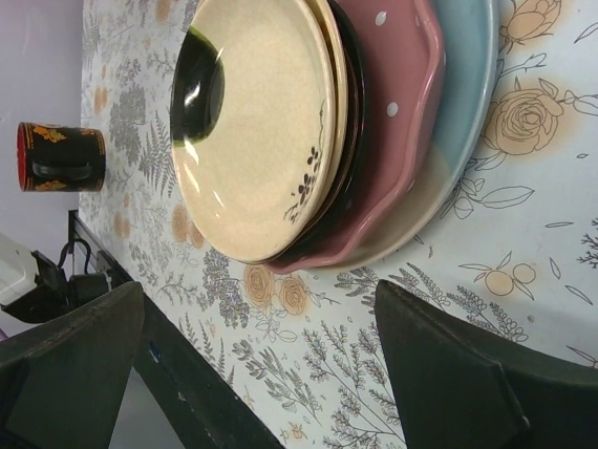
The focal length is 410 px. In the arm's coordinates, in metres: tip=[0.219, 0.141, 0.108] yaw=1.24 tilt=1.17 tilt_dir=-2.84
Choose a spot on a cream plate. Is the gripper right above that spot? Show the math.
Cream plate: at (330, 30)
Spot straight below the gripper: (417, 272)
Gap right in the picture ~ -0.002 m
Gap up in the picture ~ 0.104 m
Picture right, in the arm's axes = (cos(yaw), sin(yaw)) = (cos(1.24), sin(1.24)) = (0.325, 0.946)
Picture up, in the arm's axes = (-sin(yaw), cos(yaw)) = (-0.946, 0.325)
Move = gap right * picture right + gap up * picture up = -0.002 * (0.325, 0.946) + 0.104 * (-0.946, 0.325) = (-0.099, 0.032) m
Target = tip + move = (0.219, 0.141) + (-0.099, 0.032) = (0.120, 0.173) m
Length of the move = sqrt((-0.099)**2 + 0.032**2) = 0.104 m
Lined up (within 0.02 m)? 0.104 >= 0.02, so no
